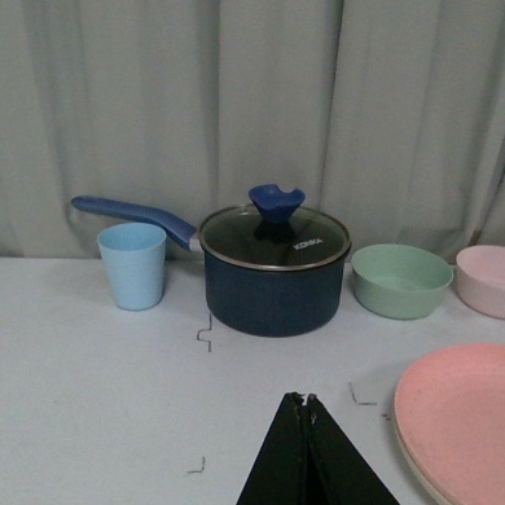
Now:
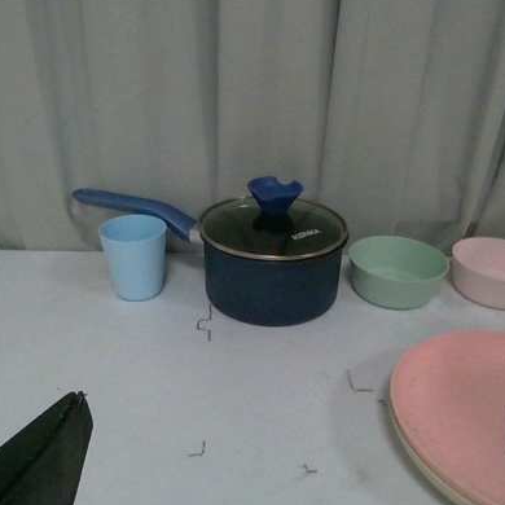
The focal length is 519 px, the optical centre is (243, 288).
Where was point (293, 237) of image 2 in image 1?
[295, 247]
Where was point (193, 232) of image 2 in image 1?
[193, 241]
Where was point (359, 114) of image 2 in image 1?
[362, 121]
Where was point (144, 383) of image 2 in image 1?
[143, 396]
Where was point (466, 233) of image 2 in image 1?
[470, 241]
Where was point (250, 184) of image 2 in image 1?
[251, 192]
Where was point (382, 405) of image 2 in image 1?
[386, 420]
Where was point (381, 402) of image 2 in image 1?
[384, 416]
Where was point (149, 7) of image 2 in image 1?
[149, 13]
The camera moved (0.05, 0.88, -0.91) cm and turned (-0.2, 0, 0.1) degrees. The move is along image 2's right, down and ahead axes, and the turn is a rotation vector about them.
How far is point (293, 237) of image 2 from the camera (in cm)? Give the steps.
In image 1: (295, 247)
Lens distortion: small
With the camera's turn undone = (295, 247) rotated by (0.2, 0, -0.1) degrees = (295, 245)
Parallax in y = 245 - 237 = 8 px, too small to triangulate
Depth by eye ~ 55.3 cm
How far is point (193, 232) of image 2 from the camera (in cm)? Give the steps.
In image 1: (193, 241)
Lens distortion: small
With the camera's turn undone = (193, 241) rotated by (0.2, 0, -0.1) degrees = (193, 239)
Parallax in y = 239 - 232 = 7 px, too small to triangulate
Depth by eye ~ 60.9 cm
